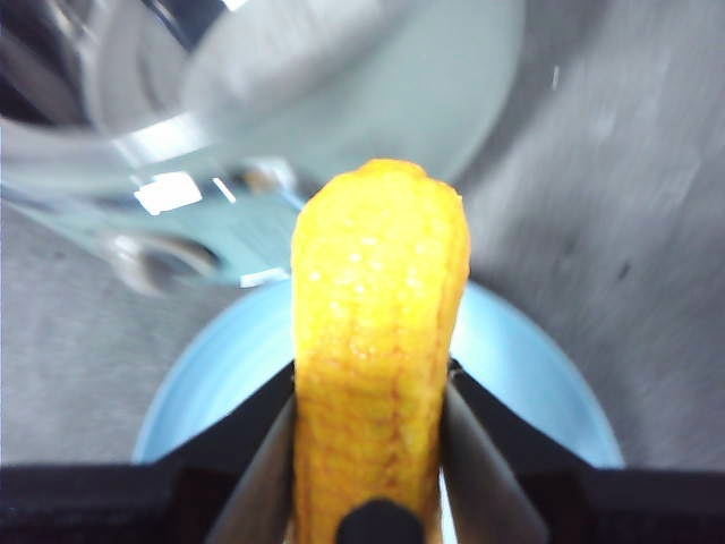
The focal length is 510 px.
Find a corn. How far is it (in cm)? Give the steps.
Position in the image: (380, 341)
Endpoints: (294, 351), (448, 351)
Size in the image = 448 − 294 = 154 px
Physical size ≈ 3.0 cm
Distance from the camera = focal length × physical size / size in the image = 510 × 3.0 / 154 = 9.9 cm
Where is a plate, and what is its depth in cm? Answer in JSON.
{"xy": [216, 375], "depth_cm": 24.3}
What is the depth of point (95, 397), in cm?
27.0
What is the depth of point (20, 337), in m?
0.292
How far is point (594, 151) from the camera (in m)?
0.243
